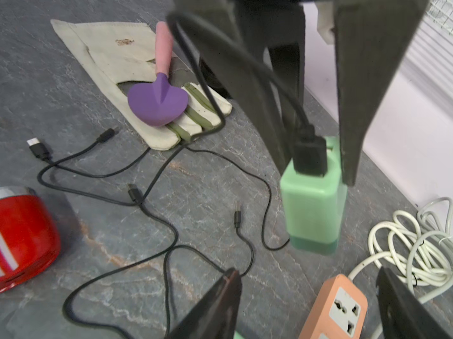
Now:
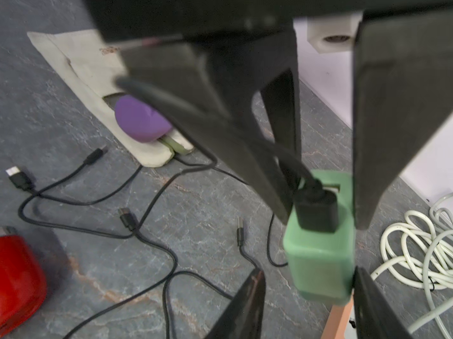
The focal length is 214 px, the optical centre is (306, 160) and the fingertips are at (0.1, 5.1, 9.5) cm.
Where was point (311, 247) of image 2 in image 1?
[303, 186]
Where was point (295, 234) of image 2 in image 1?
[291, 176]
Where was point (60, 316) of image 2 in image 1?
[70, 273]
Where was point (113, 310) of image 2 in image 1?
[117, 273]
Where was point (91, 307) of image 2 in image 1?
[98, 268]
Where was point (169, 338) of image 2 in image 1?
[167, 302]
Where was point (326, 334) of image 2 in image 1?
[312, 314]
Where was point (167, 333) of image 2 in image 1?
[166, 298]
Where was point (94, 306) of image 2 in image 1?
[101, 268]
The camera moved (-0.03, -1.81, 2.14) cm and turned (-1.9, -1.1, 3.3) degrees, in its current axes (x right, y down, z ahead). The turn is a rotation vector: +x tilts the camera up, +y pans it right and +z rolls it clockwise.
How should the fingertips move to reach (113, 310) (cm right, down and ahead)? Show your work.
Match in image 1: (117, 273)
Lens distortion: small
With the camera's turn undone = (117, 273) rotated by (1.9, 1.1, -3.3) degrees = (134, 273)
Disparity in y = 273 − 310 = -37 px
Pixels from centre = 273 − 160 = 113 px
Depth = (focal length × move down − pixels from centre × move ahead) ÷ disparity = (214 × (-1.81) − 113 × 2.14) ÷ (-37) = (-387.34 − 241.82) ÷ (-37) = -629.16 ÷ (-37) = 17.0 cm
Right of the camera ≈ -15.4 cm
Down from the camera ≈ 11.1 cm
Offset = (right, down, depth) − fingertips = (-15.4, 11.1, 17.0) − (0.1, 5.1, 9.5) = (-15.5, 6.0, 7.5) cm
Between the fingers? no
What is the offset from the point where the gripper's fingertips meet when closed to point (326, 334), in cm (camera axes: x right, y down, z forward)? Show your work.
Match in image 1: (312, 314)
Lens distortion: small
With the camera's turn undone = (312, 314) rotated by (1.9, 1.1, -3.3) degrees = (324, 303)
Disparity in y = 303 − 334 = -31 px
Pixels from centre = 303 − 160 = 143 px
Depth = (focal length × move down − pixels from centre × move ahead) ÷ disparity = (214 × (-1.81) − 143 × 2.14) ÷ (-31) = (-387.34 − 306.02) ÷ (-31) = -693.36 ÷ (-31) = 22.4 cm
Right of the camera ≈ 2.1 cm
Down from the camera ≈ 17.1 cm
Offset = (right, down, depth) − fingertips = (2.1, 17.1, 22.4) − (0.1, 5.1, 9.5) = (2.0, 12.0, 12.9) cm
Between the fingers? no
